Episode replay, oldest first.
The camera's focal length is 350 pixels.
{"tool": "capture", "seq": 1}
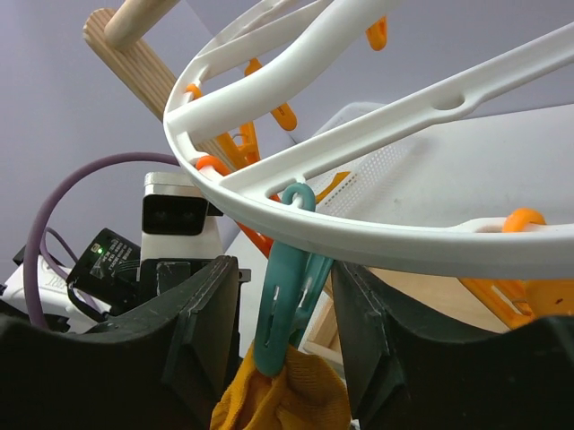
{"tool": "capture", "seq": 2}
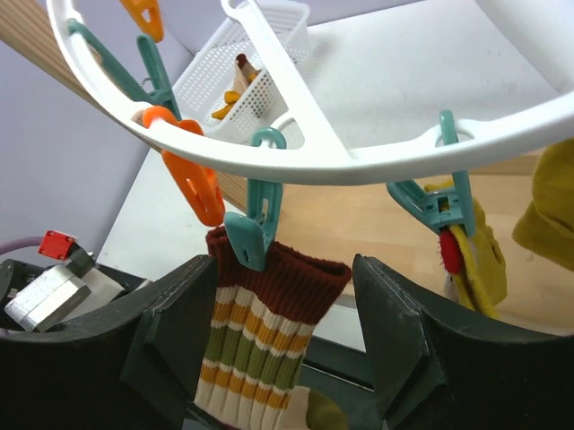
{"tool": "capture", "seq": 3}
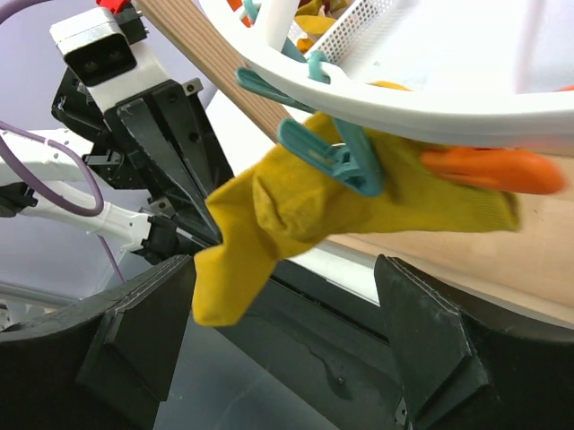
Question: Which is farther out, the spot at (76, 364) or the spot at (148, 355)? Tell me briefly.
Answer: The farther one is the spot at (148, 355).

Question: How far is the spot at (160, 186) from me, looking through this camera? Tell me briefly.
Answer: I'd say 28.9 centimeters.

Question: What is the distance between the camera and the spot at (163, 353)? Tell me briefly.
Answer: Its depth is about 11.3 centimeters.

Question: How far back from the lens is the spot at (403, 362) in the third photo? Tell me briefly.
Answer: Roughly 11.7 centimeters.

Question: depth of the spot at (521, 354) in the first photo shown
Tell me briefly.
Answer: Estimated at 3.6 centimeters.

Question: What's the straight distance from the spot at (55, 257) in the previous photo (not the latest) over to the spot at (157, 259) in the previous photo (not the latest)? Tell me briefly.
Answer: It's about 56.1 centimeters.

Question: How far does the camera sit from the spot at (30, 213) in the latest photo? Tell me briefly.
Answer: Around 53.3 centimeters.

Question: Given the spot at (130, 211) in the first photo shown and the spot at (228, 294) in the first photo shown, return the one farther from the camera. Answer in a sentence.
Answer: I'd go with the spot at (130, 211) in the first photo shown.

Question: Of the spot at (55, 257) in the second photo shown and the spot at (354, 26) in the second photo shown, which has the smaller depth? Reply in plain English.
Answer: Going with the spot at (55, 257) in the second photo shown.

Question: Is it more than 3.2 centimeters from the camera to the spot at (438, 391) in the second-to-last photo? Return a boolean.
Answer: True

